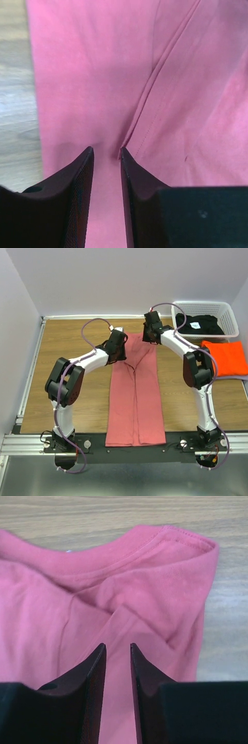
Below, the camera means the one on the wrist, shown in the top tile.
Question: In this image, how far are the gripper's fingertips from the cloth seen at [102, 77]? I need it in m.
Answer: 0.066 meters

